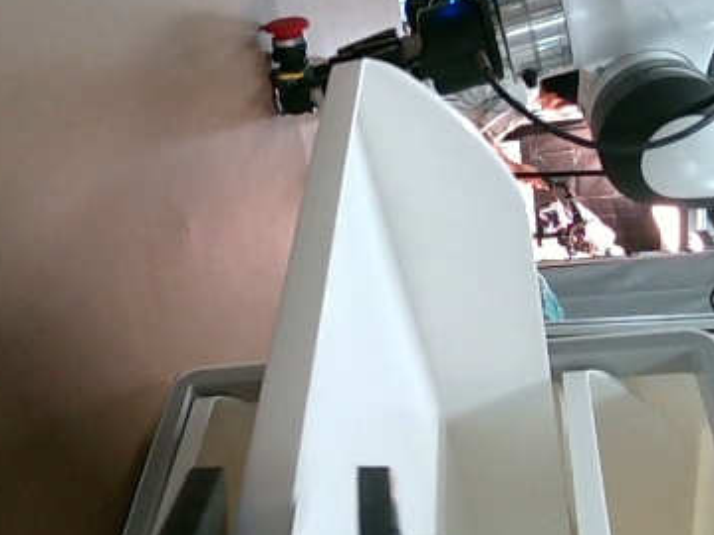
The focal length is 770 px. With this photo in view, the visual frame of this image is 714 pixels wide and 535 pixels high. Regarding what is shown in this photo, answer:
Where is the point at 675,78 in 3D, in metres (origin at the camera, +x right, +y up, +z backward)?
(0.205, 0.122, -0.490)

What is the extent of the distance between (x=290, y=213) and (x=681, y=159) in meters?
0.320

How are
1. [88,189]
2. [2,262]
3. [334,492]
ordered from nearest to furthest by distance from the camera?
[334,492], [2,262], [88,189]

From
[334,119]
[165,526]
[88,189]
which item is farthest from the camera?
[88,189]

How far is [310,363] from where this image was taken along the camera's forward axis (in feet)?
0.601

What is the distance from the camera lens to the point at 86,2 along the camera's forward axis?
369 mm

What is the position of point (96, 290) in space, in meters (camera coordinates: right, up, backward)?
(-0.125, -0.011, -0.365)

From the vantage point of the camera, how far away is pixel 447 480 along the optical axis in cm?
39.1

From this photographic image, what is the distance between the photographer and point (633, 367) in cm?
39.0

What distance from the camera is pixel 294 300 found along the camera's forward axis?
20.0cm

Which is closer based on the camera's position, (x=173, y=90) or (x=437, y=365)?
(x=437, y=365)

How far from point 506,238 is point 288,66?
1.183 feet

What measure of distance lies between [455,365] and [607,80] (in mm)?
252

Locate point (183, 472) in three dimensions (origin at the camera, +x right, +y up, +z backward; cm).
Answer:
(-8.9, -10.4, -39.6)

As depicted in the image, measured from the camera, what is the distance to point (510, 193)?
0.318m

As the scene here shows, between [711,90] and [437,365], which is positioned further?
[711,90]

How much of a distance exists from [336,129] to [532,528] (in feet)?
0.745

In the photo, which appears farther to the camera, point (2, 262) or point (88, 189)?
point (88, 189)

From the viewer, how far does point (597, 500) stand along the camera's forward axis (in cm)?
33.5

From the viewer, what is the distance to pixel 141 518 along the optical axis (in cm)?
37.6

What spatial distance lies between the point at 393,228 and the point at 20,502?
0.186m

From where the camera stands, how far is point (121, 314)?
0.387 metres

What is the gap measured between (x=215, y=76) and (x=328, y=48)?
0.344 meters
